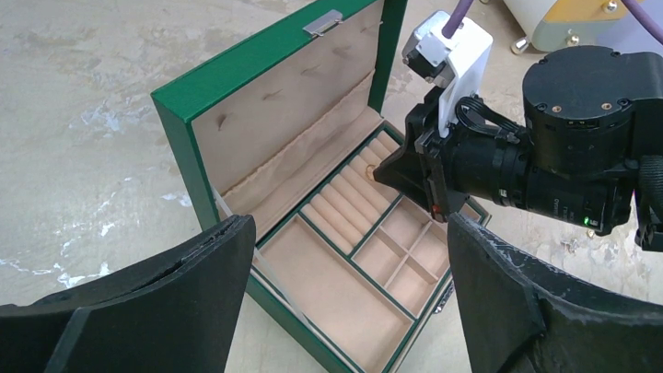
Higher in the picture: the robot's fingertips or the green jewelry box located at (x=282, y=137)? The green jewelry box located at (x=282, y=137)
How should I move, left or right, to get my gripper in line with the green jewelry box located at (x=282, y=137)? Left
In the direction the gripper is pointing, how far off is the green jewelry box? 6.0 in
